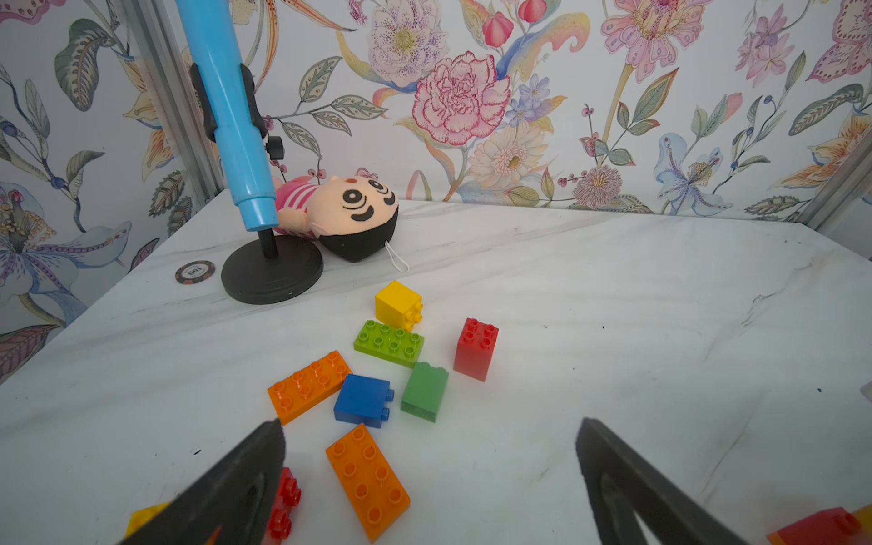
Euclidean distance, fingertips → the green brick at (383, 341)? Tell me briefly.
The green brick at (383, 341) is 20.5 centimeters away.
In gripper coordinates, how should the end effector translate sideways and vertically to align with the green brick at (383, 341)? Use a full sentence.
The gripper should go 4.7 centimeters to the left and 10.6 centimeters down.
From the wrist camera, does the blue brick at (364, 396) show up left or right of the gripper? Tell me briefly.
Looks like left.
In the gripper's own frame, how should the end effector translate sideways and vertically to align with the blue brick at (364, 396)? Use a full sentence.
The gripper should go 5.5 centimeters to the left and 11.4 centimeters down.
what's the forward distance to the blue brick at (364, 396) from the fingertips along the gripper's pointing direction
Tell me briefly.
Around 11.5 centimeters to go.
